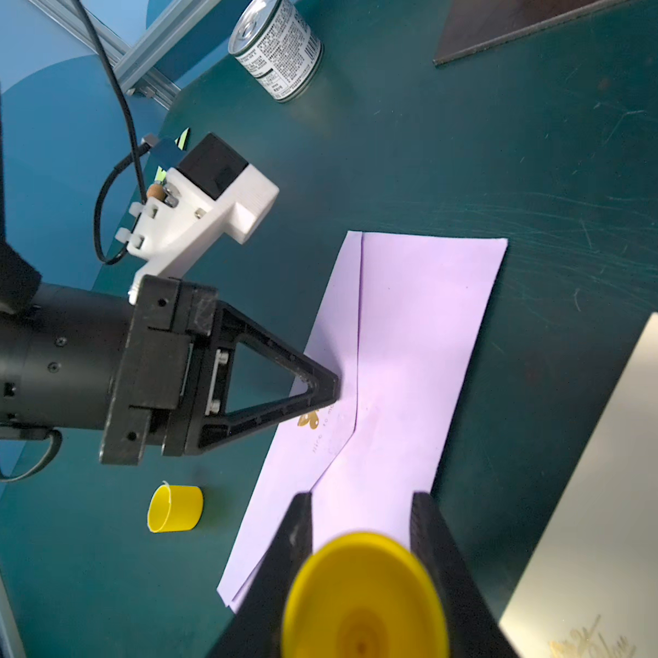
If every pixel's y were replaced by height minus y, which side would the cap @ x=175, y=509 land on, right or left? left
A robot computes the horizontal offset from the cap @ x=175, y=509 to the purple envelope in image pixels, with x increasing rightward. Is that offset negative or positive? positive
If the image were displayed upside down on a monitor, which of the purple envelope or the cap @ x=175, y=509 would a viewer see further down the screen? the purple envelope
